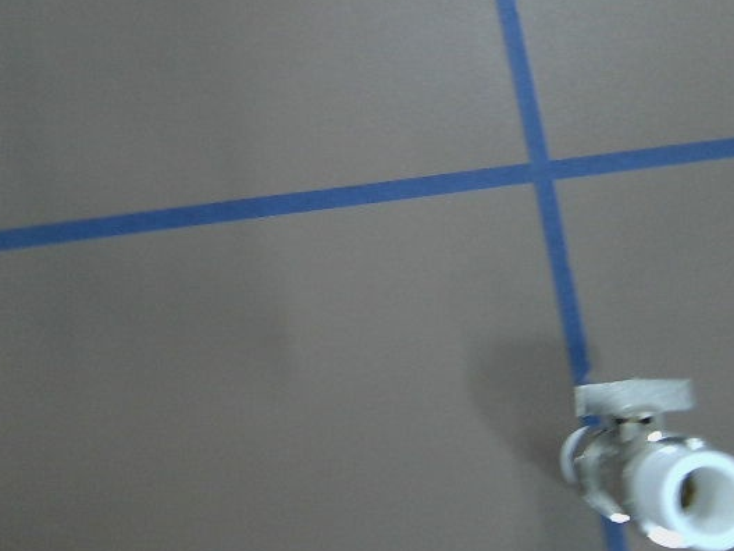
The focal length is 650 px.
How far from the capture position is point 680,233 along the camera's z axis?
1.059 feet

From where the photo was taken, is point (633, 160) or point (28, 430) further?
point (633, 160)

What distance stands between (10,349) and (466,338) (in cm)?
21.9

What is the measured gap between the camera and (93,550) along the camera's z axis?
0.297 metres

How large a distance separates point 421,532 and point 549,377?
0.096m

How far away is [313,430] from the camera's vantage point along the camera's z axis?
0.306 m

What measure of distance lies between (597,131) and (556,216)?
4.8 cm

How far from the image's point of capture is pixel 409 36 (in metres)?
0.327

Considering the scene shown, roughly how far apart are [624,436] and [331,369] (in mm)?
132

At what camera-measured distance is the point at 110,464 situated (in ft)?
0.989

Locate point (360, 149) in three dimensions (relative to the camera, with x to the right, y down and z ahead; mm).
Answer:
(-3, -62, 321)

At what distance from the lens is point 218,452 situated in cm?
30.4

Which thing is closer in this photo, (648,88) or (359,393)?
(359,393)

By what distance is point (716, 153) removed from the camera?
32.8cm

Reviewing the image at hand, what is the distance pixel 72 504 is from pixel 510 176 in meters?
0.263

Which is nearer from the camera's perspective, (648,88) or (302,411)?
(302,411)

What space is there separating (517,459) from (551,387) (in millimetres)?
38

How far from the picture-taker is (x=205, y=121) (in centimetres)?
31.9

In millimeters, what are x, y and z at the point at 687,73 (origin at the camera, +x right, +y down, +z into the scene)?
(162, -103, 331)

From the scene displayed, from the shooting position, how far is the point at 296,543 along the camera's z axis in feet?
0.988

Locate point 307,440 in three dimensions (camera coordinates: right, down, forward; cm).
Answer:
(-2.8, 7.9, 30.6)
